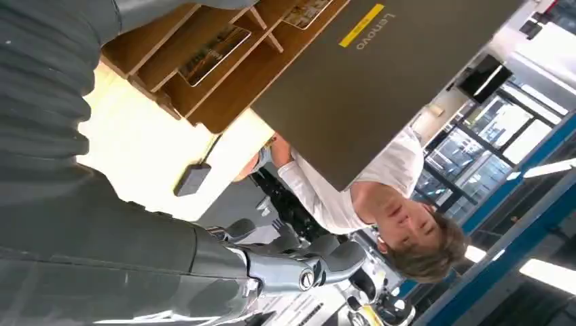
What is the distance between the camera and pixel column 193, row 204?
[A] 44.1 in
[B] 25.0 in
B

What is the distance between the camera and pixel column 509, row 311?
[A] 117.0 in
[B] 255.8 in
A

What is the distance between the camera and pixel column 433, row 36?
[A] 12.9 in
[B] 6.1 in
A

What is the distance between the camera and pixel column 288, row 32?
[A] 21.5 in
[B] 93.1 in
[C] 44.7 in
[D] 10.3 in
D

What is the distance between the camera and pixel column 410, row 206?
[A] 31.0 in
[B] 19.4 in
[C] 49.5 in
A

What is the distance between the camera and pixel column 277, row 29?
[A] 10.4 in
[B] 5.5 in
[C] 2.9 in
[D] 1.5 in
A

